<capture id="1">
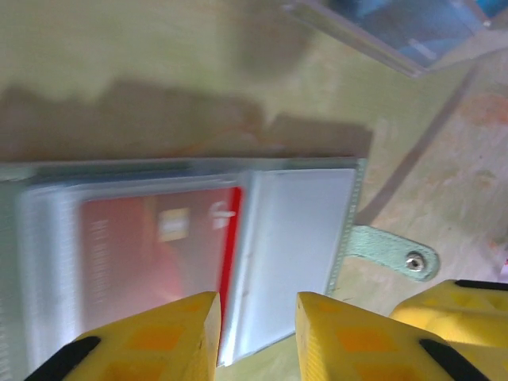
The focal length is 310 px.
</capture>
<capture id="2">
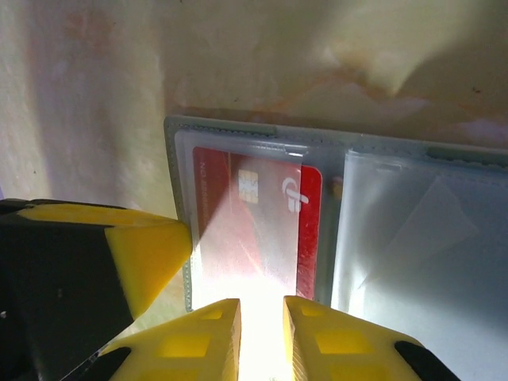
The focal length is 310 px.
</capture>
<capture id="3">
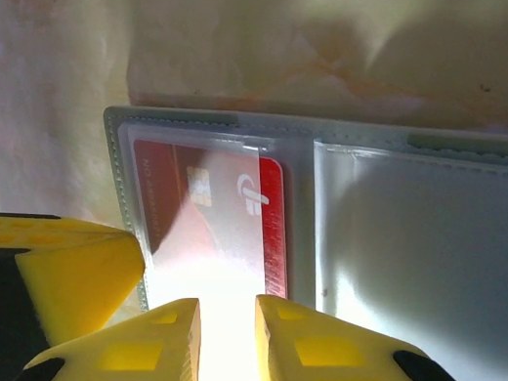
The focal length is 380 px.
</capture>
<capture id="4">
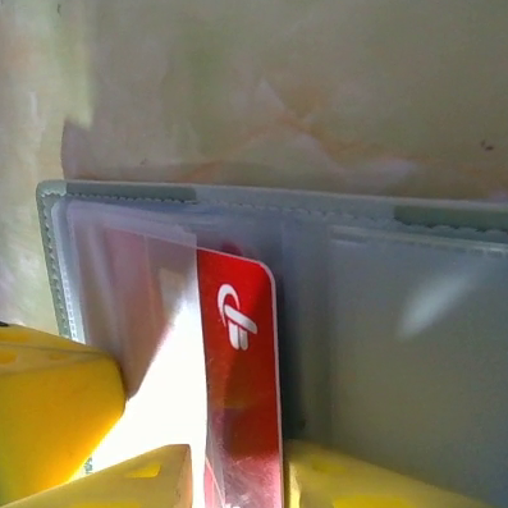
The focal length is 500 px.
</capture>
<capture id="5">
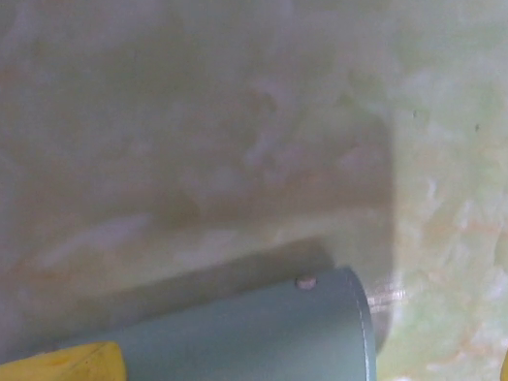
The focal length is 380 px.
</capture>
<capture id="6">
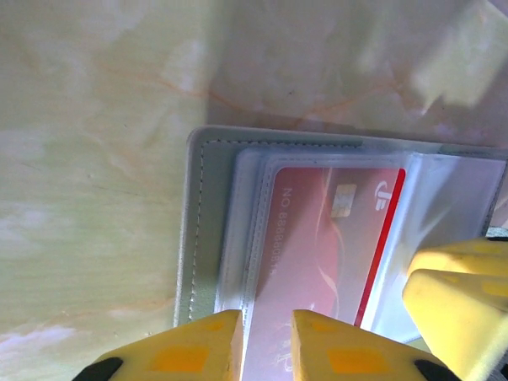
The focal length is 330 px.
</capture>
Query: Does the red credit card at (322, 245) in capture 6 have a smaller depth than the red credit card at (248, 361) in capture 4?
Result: no
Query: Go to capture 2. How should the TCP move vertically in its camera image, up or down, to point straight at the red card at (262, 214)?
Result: up
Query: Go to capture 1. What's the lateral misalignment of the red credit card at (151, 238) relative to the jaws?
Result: 3.3 cm left
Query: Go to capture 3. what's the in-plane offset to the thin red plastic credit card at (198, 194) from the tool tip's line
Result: 0.8 cm left and 2.1 cm up
